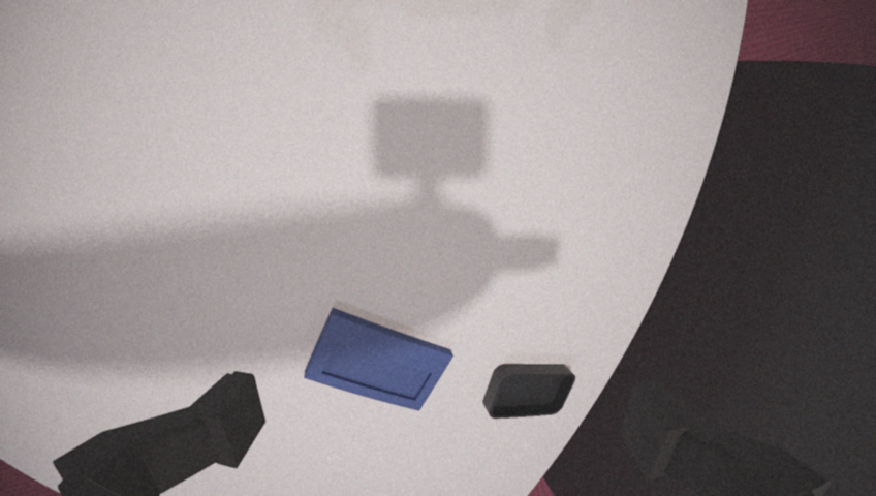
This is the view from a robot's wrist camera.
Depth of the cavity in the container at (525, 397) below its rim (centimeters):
1.3
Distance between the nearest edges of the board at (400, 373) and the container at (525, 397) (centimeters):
4.6
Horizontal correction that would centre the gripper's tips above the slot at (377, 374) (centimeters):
10.2
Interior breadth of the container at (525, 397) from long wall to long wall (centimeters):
4.2
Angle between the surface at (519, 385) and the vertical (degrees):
90
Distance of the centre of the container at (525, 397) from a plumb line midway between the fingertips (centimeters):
19.2
